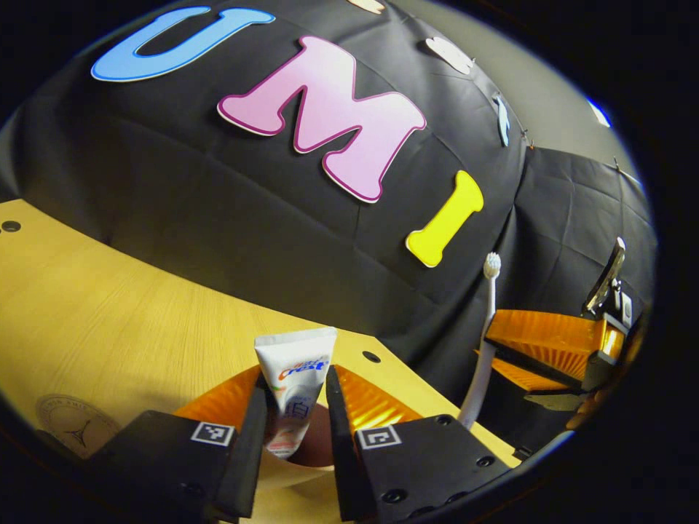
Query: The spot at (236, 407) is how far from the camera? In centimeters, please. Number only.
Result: 8
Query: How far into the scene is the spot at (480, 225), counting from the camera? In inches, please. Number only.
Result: 27
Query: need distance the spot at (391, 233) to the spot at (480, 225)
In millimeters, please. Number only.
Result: 381
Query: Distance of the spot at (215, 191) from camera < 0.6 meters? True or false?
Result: true
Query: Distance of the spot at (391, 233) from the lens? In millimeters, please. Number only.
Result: 525
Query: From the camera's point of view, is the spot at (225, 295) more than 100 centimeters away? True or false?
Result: false
